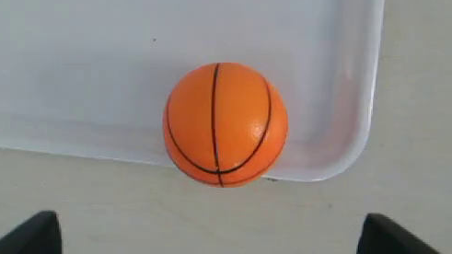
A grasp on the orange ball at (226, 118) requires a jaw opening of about 0.056 metres.
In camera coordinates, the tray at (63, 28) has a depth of 0.265 metres.
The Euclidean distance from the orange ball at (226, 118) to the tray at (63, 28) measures 0.129 metres.
